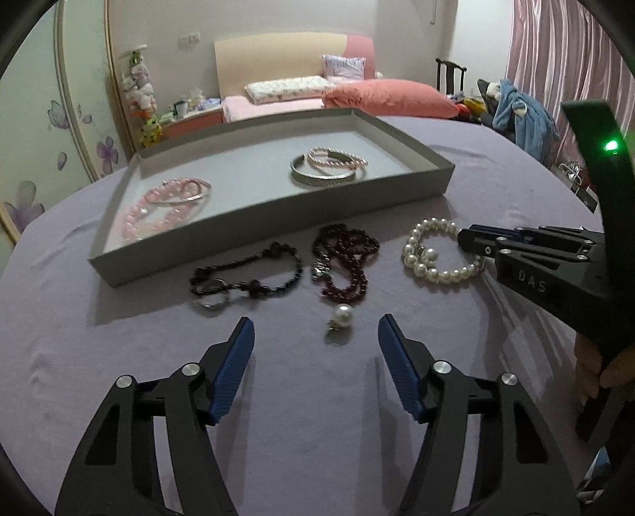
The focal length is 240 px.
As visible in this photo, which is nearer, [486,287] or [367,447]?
[367,447]

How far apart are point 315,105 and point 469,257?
1591 millimetres

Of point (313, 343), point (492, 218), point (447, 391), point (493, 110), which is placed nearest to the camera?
point (447, 391)

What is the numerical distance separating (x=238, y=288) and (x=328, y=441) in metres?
0.101

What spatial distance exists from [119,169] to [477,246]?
6.743 ft

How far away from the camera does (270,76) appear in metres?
1.615

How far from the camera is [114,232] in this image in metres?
0.166

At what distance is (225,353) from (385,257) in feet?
0.413

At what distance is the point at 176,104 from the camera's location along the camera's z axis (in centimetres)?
142.6

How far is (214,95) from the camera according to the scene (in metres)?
1.604

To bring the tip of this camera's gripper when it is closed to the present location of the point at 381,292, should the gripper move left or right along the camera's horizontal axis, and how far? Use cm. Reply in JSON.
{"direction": "right", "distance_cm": 4.1}

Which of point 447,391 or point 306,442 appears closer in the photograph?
point 447,391

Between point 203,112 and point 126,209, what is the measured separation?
171.6 cm

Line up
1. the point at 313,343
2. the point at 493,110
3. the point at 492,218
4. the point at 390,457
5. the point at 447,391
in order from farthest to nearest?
1. the point at 493,110
2. the point at 492,218
3. the point at 313,343
4. the point at 390,457
5. the point at 447,391

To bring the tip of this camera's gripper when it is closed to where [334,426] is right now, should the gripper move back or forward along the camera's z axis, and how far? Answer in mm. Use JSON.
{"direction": "back", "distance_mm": 34}

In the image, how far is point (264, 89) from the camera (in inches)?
56.99

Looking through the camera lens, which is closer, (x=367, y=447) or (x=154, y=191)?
(x=367, y=447)

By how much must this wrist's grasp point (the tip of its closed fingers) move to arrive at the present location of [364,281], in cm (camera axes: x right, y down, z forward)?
(3.0, -2.0, 2.1)

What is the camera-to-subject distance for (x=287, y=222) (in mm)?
171

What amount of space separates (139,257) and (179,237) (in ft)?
0.117

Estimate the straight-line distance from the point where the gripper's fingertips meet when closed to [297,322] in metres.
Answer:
0.012

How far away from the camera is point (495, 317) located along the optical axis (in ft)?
0.437

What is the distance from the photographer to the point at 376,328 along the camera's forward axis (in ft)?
0.435

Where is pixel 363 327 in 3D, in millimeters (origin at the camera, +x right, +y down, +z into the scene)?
(26, 39, 133)

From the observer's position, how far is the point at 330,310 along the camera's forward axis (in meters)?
0.140

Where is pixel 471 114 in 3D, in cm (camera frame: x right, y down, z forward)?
(144.1, -133.8, 165.5)

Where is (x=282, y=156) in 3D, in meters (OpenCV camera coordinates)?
(-0.040, -0.119, 0.268)
